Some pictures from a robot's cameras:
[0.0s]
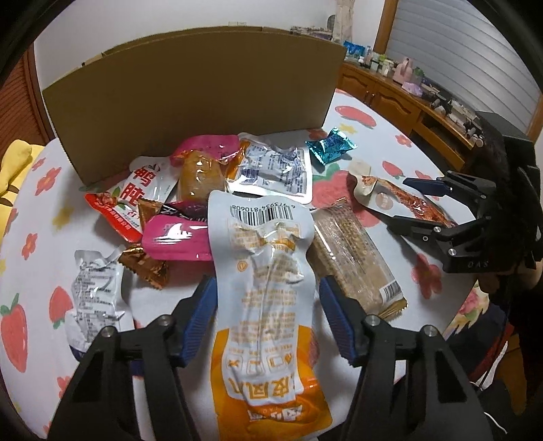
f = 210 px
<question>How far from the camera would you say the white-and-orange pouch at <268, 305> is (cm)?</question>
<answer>10.2 cm</answer>
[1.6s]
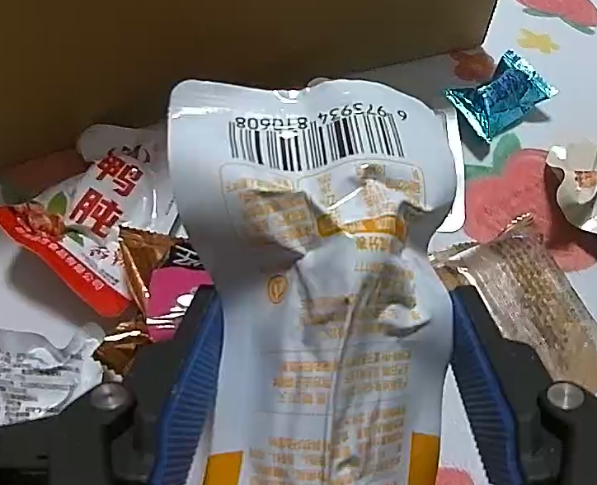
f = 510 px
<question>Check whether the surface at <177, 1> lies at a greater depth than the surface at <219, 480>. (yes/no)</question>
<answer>yes</answer>
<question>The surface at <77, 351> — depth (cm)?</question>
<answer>15.6 cm</answer>
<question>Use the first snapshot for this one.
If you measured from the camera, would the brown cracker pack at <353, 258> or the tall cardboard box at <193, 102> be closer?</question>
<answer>the brown cracker pack</answer>
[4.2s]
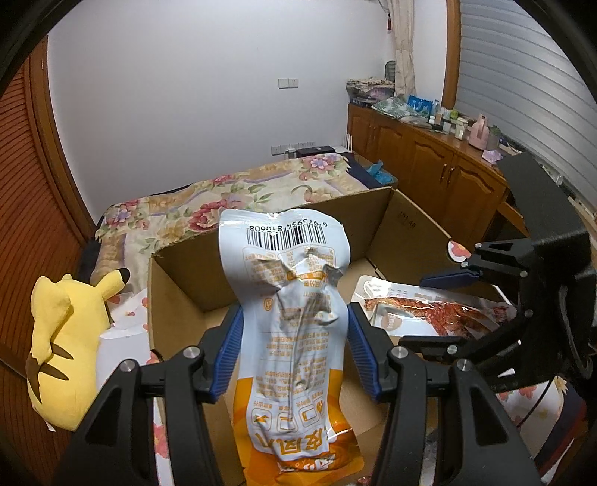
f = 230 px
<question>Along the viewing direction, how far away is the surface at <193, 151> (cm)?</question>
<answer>160.8 cm</answer>
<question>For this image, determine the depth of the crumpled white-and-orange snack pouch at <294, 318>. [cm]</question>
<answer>9.7 cm</answer>
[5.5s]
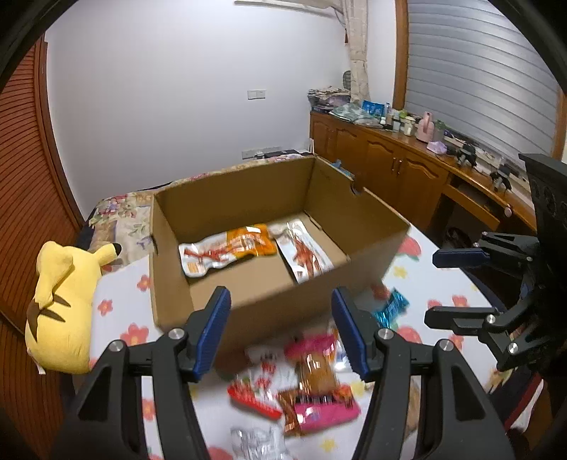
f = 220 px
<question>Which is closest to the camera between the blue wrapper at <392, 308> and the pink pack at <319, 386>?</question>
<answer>the pink pack</answer>
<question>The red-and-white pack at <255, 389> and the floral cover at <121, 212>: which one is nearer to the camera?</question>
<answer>the red-and-white pack</answer>
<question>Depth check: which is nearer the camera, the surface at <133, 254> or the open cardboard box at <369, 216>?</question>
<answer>the open cardboard box at <369, 216></answer>
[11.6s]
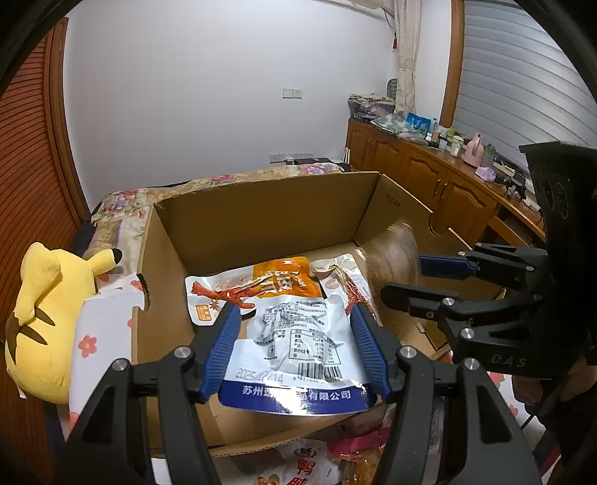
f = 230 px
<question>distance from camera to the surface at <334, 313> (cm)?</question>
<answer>11.9 cm</answer>
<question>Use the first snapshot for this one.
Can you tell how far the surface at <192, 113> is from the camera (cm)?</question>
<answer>16.4 cm</answer>
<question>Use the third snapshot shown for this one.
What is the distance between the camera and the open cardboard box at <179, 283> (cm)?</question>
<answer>23.9 cm</answer>
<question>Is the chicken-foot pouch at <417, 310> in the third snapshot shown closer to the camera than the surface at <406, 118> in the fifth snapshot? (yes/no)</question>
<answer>yes</answer>
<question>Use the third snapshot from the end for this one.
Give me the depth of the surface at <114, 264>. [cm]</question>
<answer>66.3 cm</answer>
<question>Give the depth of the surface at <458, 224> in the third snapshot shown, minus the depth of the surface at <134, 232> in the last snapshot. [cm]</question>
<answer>42.5 cm</answer>
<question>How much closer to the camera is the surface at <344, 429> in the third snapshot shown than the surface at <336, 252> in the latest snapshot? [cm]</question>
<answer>26.6 cm</answer>
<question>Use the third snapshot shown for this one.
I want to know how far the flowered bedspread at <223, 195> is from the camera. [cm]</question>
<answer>102.6 cm</answer>
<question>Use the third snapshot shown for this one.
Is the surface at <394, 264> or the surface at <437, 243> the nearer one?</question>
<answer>the surface at <437, 243></answer>
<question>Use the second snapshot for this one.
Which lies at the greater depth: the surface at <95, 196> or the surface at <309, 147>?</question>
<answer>the surface at <95, 196></answer>
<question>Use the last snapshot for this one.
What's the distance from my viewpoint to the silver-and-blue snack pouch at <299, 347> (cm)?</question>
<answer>9.9 cm</answer>
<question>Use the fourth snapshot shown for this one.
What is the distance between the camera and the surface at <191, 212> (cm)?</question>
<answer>34.9 cm</answer>
